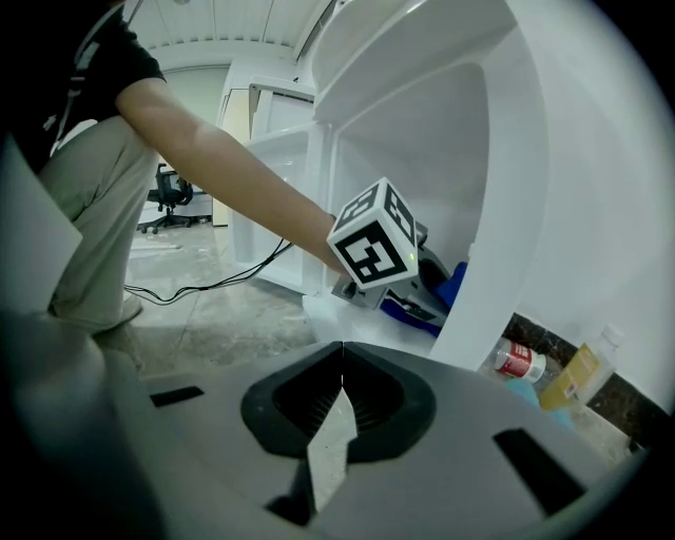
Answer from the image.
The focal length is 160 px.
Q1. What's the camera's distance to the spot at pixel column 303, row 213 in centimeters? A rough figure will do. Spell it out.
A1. Eighteen centimetres

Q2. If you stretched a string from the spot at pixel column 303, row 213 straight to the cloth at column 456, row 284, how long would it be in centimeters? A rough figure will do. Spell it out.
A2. Twenty centimetres

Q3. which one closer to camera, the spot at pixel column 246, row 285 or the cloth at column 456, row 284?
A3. The cloth at column 456, row 284

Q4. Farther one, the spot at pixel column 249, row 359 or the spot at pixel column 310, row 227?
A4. The spot at pixel column 249, row 359

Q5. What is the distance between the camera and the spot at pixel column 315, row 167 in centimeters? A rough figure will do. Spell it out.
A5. Twenty-five centimetres

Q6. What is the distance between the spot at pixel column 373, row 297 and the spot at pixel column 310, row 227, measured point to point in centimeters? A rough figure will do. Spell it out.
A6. Eleven centimetres

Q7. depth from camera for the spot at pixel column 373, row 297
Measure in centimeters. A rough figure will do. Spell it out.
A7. Seventeen centimetres

